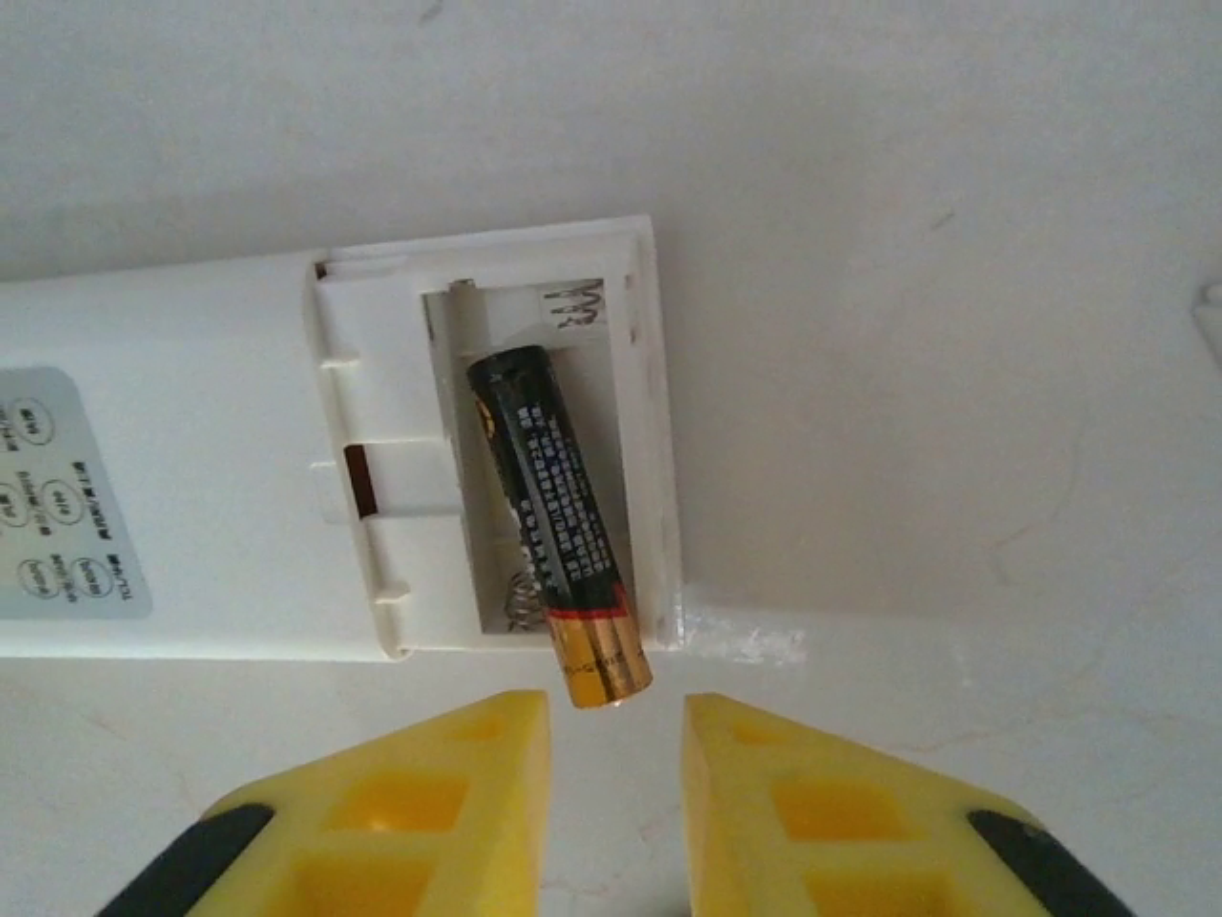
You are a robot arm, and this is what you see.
the battery actual length: 44mm
